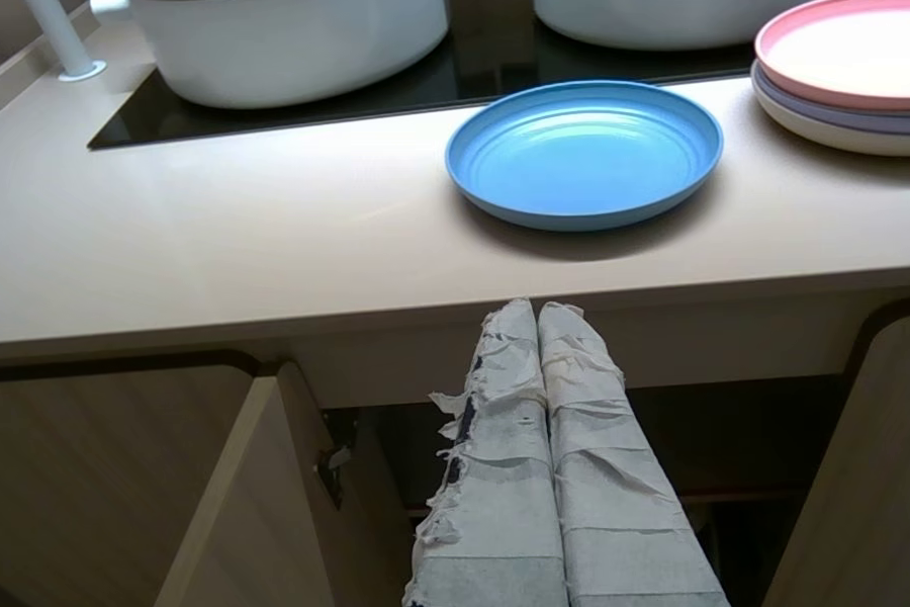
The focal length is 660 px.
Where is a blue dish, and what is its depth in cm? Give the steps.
Location: (581, 157)
Edges: (446, 156), (719, 156)
Size in pixels = 719 - 446 = 273 px
True size ~ 19.5 cm
Distance from the camera = focal length * true size / size in pixels = 660 * 19.5 / 273 = 47.1 cm
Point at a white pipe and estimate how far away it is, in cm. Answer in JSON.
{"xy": [82, 68], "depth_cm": 77.3}
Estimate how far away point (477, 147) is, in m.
0.515
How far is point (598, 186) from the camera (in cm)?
46.8
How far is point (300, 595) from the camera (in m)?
0.461
